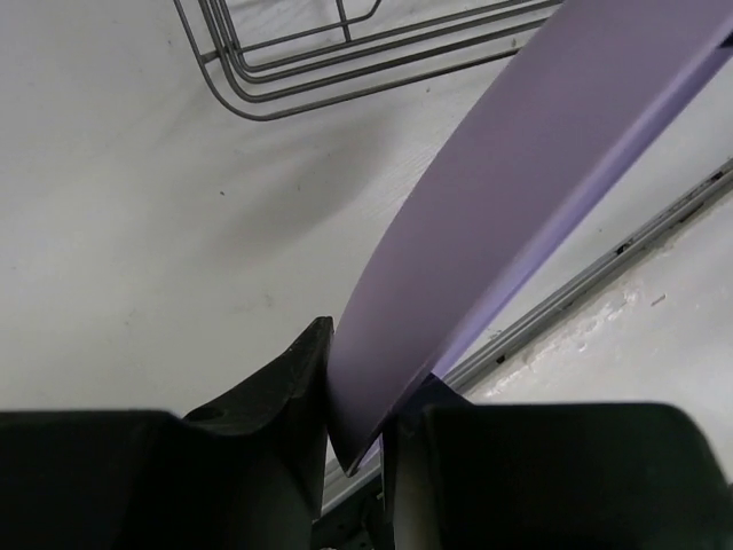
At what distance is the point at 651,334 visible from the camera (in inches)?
18.20

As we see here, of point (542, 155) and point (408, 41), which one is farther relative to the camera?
point (408, 41)

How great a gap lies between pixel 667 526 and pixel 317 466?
8.2 cm

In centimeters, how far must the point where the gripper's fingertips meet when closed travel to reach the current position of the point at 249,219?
17.6

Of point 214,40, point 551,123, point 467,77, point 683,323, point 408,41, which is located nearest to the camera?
point 551,123

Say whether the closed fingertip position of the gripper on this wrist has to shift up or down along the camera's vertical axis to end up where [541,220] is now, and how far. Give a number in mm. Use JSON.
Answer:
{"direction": "up", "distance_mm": 25}

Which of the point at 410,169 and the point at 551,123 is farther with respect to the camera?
the point at 410,169

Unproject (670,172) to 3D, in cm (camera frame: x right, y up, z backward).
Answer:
(26.8, 9.7, -39.5)

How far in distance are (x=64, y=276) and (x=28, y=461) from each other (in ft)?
0.963

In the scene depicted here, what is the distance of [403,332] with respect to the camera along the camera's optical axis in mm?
82

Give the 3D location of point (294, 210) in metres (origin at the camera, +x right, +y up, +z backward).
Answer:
(-0.051, 0.049, -0.306)

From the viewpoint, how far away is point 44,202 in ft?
0.844

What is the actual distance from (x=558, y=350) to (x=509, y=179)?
0.402m

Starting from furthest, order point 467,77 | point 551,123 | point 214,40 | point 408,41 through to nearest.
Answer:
1. point 467,77
2. point 408,41
3. point 214,40
4. point 551,123

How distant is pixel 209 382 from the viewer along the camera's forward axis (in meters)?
0.335

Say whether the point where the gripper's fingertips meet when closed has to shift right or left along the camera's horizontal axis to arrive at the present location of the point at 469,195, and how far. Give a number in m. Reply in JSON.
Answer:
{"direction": "right", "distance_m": 0.023}

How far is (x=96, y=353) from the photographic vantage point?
301 millimetres

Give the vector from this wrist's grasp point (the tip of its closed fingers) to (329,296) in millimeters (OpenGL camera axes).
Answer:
(-25, 5, -189)

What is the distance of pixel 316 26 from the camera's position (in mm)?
268

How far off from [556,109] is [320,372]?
7.2 centimetres

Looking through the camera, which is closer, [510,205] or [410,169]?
[510,205]

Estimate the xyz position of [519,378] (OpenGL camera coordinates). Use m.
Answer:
(0.144, -0.093, -0.430)

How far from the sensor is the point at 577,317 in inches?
16.65

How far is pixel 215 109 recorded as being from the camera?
0.880ft

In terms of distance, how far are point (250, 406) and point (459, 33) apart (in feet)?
0.974

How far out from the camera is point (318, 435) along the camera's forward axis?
10.1cm

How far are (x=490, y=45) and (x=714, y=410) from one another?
0.539 m
